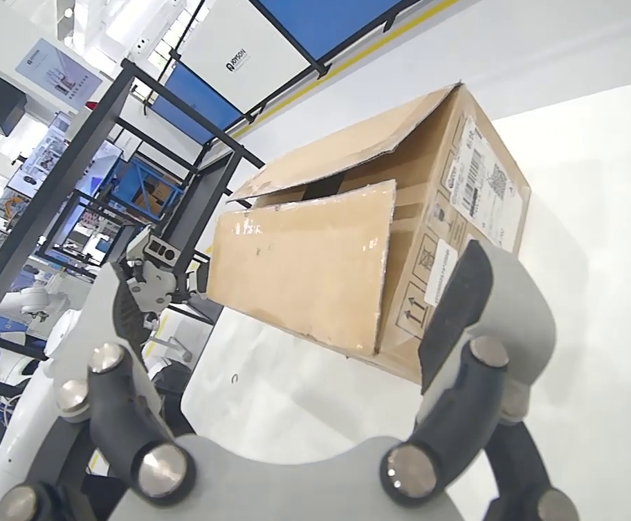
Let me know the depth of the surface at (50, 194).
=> Maybe 694 mm.
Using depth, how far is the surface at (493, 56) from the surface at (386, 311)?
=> It's about 1687 mm.
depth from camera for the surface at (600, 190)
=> Estimated at 309 mm.
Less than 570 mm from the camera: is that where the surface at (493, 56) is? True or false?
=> false
